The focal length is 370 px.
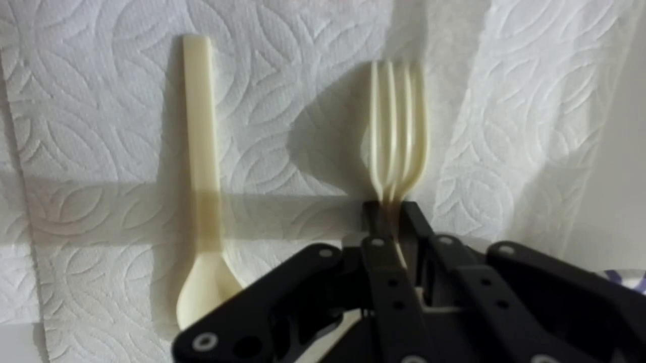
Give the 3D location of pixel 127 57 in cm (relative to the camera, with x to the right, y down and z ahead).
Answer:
(-7.6, -4.9, 14.2)

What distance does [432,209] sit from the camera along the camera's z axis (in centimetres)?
17.3

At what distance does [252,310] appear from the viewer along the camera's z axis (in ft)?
0.308

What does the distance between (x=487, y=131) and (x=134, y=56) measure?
0.484ft

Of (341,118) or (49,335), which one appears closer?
(341,118)

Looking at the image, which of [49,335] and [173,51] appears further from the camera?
[49,335]

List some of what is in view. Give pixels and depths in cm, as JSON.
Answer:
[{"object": "cream spoon", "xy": [202, 151], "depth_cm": 15.2}, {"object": "plastic fork", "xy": [398, 126], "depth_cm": 15.4}]

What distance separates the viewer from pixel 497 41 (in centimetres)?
14.9

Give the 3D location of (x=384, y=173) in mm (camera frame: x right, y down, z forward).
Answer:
(26, -4, 160)

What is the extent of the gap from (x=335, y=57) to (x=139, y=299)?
0.147 metres

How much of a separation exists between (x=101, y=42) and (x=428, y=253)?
143mm

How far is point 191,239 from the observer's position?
0.560 feet

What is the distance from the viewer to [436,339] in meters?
0.086

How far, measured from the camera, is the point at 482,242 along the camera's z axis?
18.2cm

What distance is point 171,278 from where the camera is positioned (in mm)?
178

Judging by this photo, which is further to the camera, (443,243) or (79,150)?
(79,150)

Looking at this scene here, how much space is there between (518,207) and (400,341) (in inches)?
5.08

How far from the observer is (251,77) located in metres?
0.148
